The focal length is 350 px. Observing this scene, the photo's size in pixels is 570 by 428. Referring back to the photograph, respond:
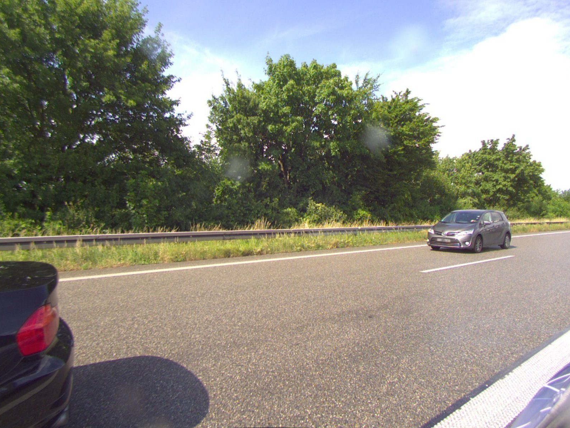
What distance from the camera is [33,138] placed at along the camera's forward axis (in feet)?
40.8

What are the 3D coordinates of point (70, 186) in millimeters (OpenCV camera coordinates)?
(-7710, -961, 12420)

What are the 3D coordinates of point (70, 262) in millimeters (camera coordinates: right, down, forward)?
(-5303, 1159, 8533)

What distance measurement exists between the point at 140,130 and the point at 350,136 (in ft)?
38.6

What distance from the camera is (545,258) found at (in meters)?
11.6

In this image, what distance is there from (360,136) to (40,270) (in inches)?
762

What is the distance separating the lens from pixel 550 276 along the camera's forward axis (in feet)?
27.4

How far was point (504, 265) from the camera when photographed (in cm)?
994

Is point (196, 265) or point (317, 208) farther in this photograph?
point (317, 208)

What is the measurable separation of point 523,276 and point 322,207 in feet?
36.4

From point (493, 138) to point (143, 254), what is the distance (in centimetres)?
4008

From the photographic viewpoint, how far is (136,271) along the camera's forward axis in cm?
814

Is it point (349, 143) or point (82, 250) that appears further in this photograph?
point (349, 143)

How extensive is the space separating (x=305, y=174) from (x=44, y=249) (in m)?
13.4

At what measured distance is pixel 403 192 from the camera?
23920mm

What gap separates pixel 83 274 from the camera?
773cm

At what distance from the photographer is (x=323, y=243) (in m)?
14.2

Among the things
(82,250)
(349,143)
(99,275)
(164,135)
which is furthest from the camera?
(349,143)

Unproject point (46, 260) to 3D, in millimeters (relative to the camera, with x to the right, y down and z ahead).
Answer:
(-5785, 1085, 8346)

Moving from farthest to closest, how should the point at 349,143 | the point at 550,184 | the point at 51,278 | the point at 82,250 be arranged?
the point at 550,184 → the point at 349,143 → the point at 82,250 → the point at 51,278

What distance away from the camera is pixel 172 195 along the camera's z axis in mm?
13680

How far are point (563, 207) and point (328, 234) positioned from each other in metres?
46.2

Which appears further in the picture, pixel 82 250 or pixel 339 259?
pixel 339 259
